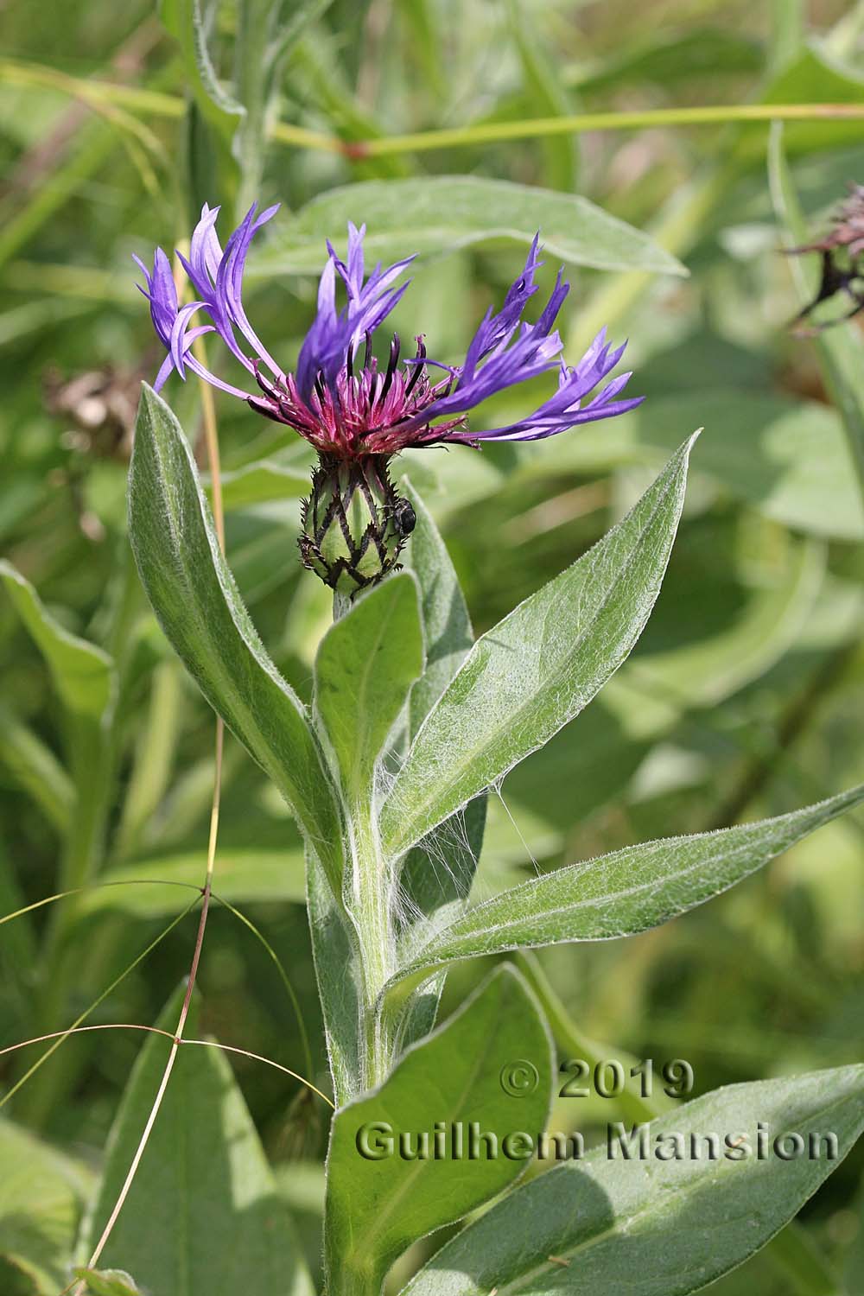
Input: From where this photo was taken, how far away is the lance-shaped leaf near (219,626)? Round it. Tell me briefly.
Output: Approximately 22 centimeters.
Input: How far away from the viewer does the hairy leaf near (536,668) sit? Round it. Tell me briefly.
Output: Around 24 centimeters.
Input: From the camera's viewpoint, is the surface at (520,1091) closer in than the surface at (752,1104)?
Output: Yes
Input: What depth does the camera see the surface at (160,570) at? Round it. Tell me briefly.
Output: Somewhere near 23 centimeters.
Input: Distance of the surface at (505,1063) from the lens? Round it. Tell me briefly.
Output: About 20 centimeters from the camera.
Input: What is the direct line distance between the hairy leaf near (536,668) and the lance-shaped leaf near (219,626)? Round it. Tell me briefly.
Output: Straight line: 4 centimeters.
